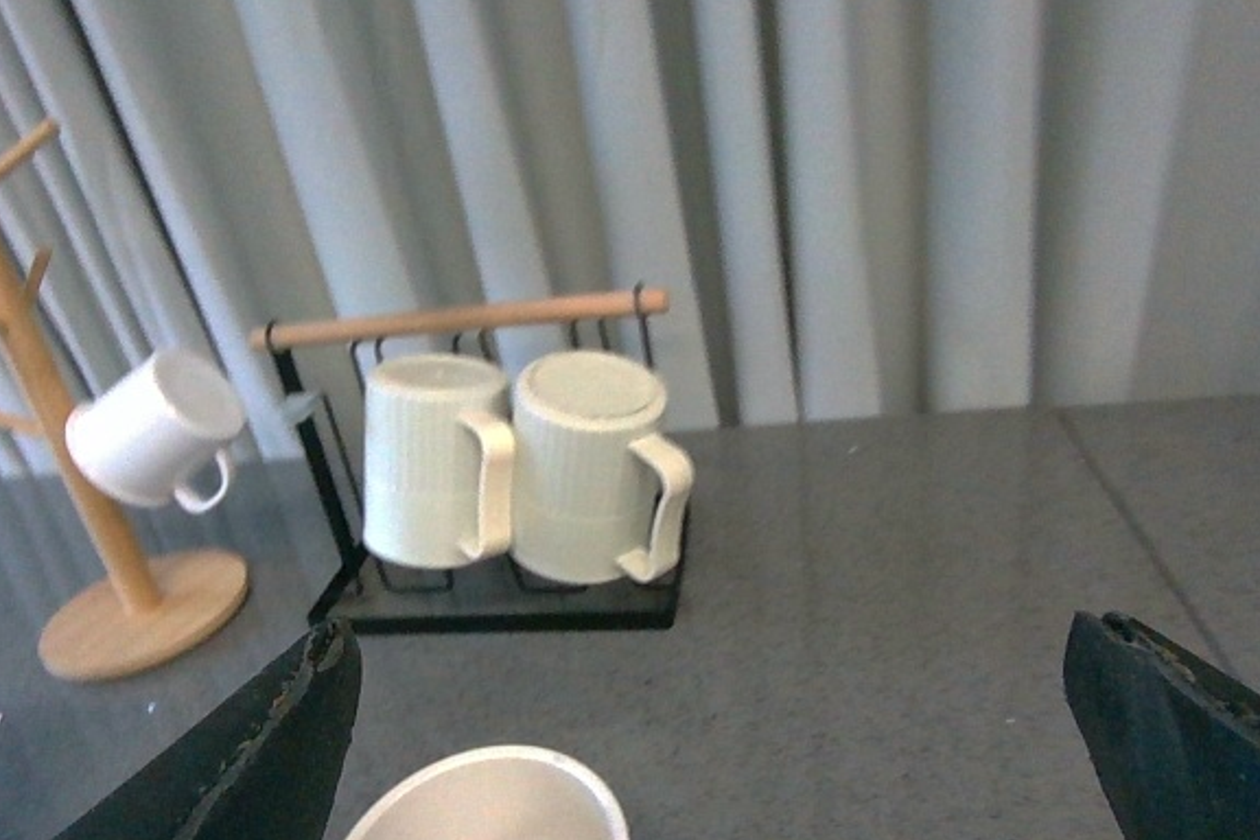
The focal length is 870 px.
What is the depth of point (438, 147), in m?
0.649
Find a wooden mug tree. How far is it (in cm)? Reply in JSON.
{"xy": [158, 607], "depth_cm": 58.5}
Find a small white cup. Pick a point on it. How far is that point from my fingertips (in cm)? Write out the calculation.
Where the fingertips would meet: at (681, 637), depth: about 10.0 cm
Small white cup: at (167, 418), depth: about 49.6 cm
Ahead = object depth - fingertip depth = 49.6 - 10.0 = 39.6 cm
Right of the fingertips: about -26.3 cm
Down from the fingertips: about -3.5 cm
Distance = sqrt(ahead^2 + right^2 + down^2) = sqrt(39.6^2 + (-26.3)^2 + (-3.5)^2) = 47.7 cm
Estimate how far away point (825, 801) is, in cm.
37.3
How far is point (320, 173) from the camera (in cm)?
64.6
